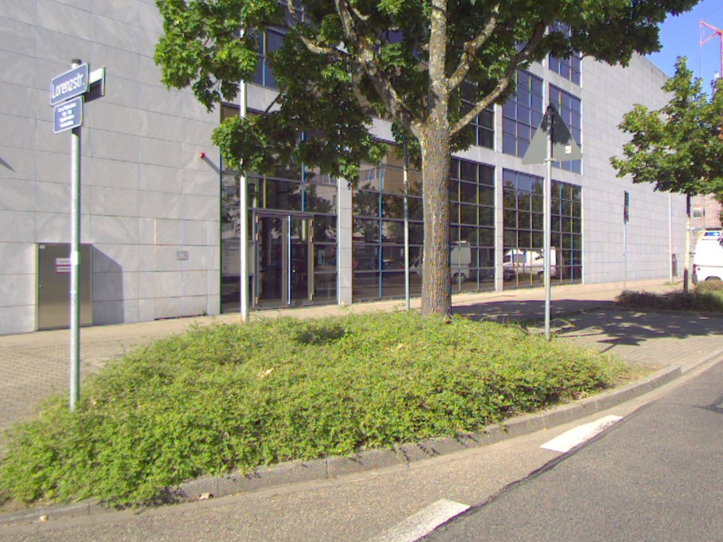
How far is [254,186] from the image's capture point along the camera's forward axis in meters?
28.6

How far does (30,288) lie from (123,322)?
6.28ft

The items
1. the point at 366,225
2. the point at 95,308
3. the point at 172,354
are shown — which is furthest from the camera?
the point at 366,225

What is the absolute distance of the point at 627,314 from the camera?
16842 millimetres

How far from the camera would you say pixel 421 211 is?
862 centimetres

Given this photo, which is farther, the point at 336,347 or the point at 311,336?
the point at 311,336

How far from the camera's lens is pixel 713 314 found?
1721 cm

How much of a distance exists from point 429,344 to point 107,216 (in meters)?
9.89

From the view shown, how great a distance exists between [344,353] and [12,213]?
9.13 meters

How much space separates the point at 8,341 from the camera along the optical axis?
10.7 m

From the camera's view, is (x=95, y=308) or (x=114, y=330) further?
(x=95, y=308)

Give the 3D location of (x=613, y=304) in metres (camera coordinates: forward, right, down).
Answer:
(19.21, 7.46, 0.93)

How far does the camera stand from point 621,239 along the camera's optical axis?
139ft

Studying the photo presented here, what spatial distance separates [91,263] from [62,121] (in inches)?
403

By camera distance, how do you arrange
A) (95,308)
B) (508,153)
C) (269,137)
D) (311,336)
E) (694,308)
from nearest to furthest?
(311,336) < (269,137) < (95,308) < (694,308) < (508,153)

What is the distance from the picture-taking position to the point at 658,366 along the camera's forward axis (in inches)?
344

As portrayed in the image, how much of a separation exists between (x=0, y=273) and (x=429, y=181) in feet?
29.3

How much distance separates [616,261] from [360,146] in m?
35.3

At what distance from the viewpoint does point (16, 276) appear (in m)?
12.9

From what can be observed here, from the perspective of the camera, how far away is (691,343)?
11695 mm

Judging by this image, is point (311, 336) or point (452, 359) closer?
point (452, 359)

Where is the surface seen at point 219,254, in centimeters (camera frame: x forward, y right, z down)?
(1687, -364, -41)

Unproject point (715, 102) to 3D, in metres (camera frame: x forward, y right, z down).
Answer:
(17.42, 9.64, -4.41)
